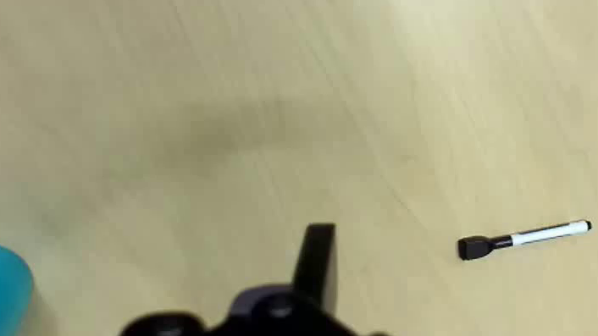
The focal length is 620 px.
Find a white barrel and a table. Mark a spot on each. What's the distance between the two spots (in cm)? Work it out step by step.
White barrel: pixel (550, 233), depth ≈ 56.2 cm
Table: pixel (262, 40), depth ≈ 45.0 cm
Difference in the image plane ≈ 28.2 cm
Depth difference = 56.2 - 45.0 = 11.2 cm
Total distance = √(difference in the image plane² + depth difference²) = √(28.2² + 11.2²) = 30.3 cm
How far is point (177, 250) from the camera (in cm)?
49.6
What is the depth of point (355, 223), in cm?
52.1
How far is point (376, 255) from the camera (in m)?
0.536
